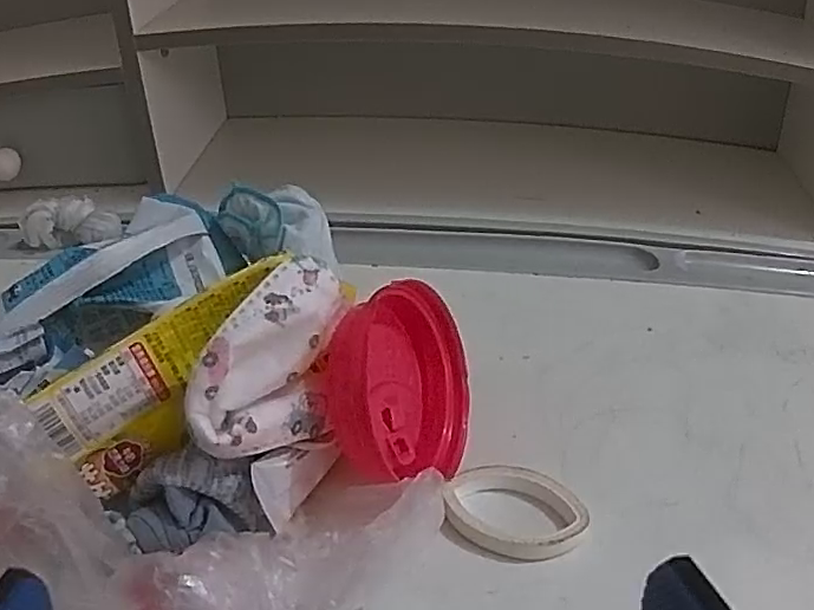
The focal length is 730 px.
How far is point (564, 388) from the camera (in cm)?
33.7
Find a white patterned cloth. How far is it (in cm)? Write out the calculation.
Position in the image: (265, 357)
Edge pixels: (251, 457), (281, 265)
Size in the image = sqrt((281 - 251)^2 + (457 - 265)^2) = 194 px
Physical size: about 6.9 cm
Distance = focal length * physical size / size in the image = 730 * 6.9 / 194 = 26.0 cm
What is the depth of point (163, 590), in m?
0.20
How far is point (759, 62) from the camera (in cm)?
35.3
